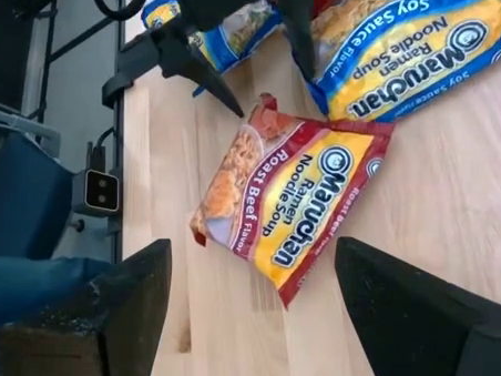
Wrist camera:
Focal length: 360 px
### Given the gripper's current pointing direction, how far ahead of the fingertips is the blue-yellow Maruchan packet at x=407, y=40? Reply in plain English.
The fingertips would draw level with the blue-yellow Maruchan packet at x=407, y=40 after a forward move of 18 cm.

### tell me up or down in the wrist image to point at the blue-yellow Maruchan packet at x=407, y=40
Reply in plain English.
In the camera picture, the vertical way to aim at the blue-yellow Maruchan packet at x=407, y=40 is up.

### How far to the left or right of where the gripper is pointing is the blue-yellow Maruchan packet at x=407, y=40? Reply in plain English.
Measured sideways from the fingers, the position of the blue-yellow Maruchan packet at x=407, y=40 is 12 cm right.

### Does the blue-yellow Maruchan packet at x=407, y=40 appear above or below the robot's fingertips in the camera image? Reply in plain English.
In the camera image, the blue-yellow Maruchan packet at x=407, y=40 is above the robot's fingertips.

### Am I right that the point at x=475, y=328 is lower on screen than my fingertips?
Yes.

